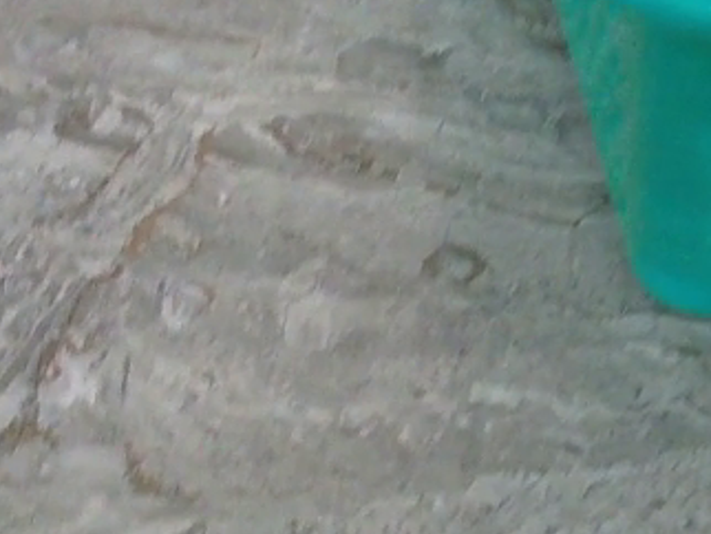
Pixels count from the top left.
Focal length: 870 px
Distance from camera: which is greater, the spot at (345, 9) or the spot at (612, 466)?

the spot at (345, 9)

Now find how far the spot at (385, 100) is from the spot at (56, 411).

0.116m

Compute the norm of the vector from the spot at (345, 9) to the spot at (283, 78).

0.037m

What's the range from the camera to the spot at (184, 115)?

0.239m

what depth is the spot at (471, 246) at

0.204m

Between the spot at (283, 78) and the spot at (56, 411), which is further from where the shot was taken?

the spot at (283, 78)

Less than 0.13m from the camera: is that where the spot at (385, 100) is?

no

